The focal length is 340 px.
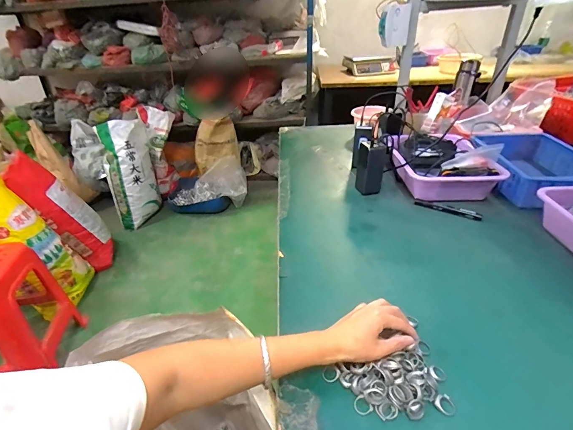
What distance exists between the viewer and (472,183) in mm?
834

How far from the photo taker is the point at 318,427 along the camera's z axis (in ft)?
1.347

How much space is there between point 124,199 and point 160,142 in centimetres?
45.8

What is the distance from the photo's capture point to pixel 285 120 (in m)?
2.525

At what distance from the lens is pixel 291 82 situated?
233.6 cm

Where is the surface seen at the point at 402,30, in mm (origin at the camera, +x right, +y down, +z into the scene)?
(386, -622, 1172)

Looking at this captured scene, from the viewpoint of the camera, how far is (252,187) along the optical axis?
2550 millimetres

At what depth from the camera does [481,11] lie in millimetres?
2265

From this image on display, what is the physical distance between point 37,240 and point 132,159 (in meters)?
0.819

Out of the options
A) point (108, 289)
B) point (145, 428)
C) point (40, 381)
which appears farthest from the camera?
point (108, 289)

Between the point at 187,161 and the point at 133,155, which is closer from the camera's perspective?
the point at 133,155

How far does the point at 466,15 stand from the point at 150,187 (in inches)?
93.55

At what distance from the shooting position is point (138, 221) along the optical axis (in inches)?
86.90

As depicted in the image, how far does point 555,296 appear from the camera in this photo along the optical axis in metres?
0.601

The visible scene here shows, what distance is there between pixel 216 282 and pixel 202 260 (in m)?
0.201

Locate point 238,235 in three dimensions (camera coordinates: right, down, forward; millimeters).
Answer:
(-315, 131, 2158)

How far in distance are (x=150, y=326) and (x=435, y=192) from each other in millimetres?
704

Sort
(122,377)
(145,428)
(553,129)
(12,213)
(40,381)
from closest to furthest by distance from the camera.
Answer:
(40,381), (122,377), (145,428), (553,129), (12,213)

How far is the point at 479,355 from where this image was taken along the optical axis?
19.77 inches

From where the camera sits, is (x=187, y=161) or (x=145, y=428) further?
(x=187, y=161)

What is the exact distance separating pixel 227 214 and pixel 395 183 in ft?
5.017

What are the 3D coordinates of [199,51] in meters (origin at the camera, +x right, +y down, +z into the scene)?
(-0.616, -1.145, 2.313)

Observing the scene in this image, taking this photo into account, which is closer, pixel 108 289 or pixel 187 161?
pixel 108 289
